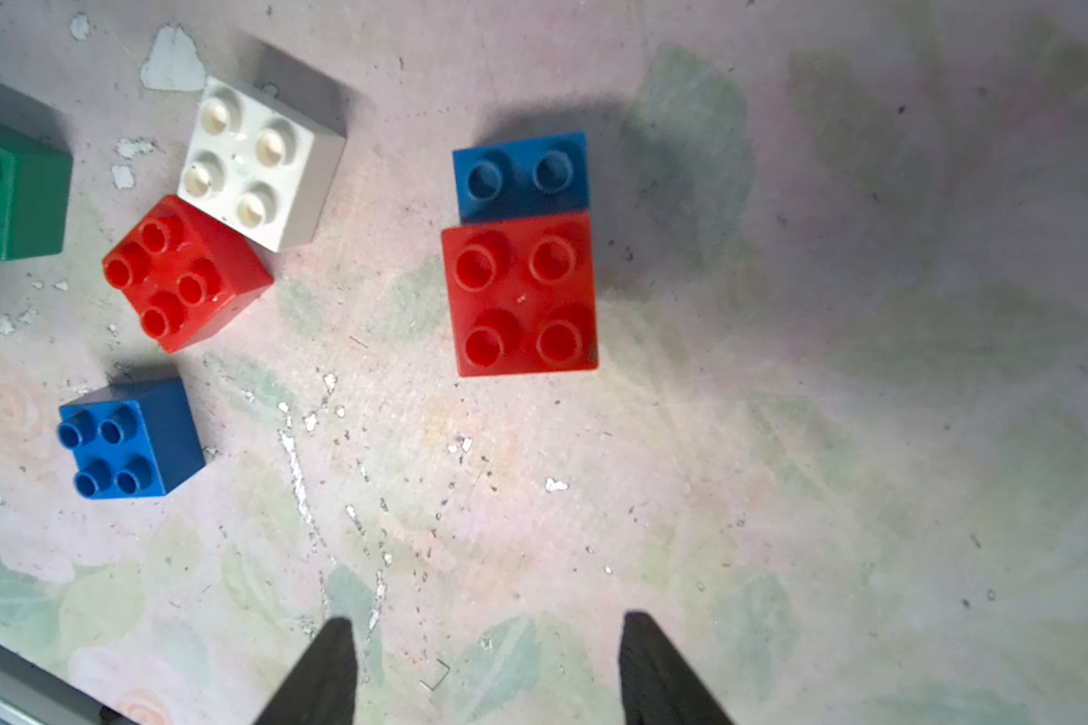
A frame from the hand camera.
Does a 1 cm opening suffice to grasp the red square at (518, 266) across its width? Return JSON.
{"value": false}
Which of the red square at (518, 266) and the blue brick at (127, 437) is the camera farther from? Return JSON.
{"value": "blue brick"}
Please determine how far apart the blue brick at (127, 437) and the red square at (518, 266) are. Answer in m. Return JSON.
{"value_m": 0.137}
